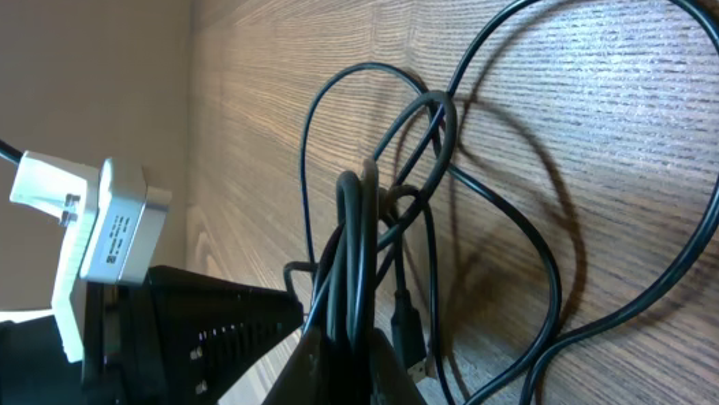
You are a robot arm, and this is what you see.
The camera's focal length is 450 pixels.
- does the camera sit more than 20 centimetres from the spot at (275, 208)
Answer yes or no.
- Yes
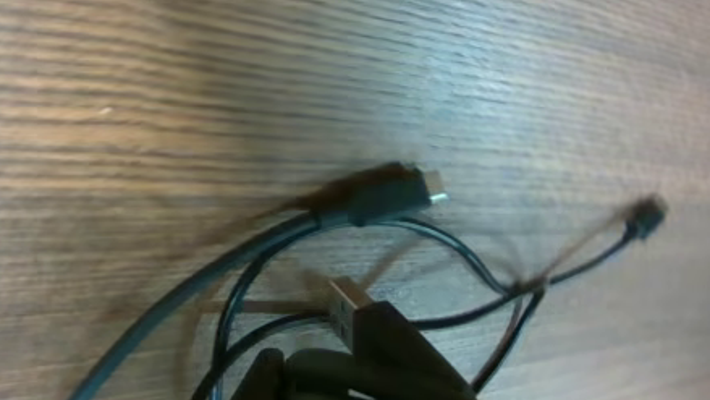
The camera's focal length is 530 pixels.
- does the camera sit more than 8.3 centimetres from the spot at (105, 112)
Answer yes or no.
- Yes
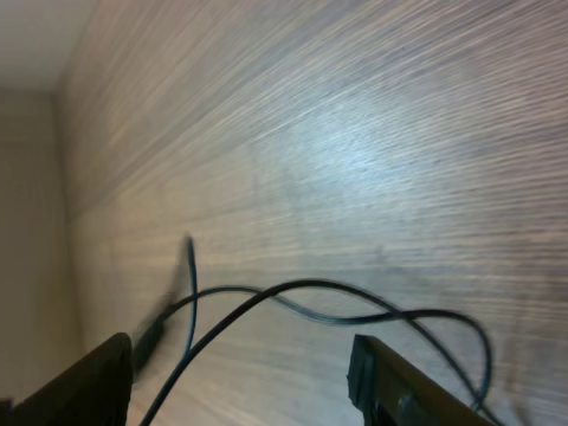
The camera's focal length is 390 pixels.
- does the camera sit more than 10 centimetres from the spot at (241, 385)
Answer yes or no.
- Yes
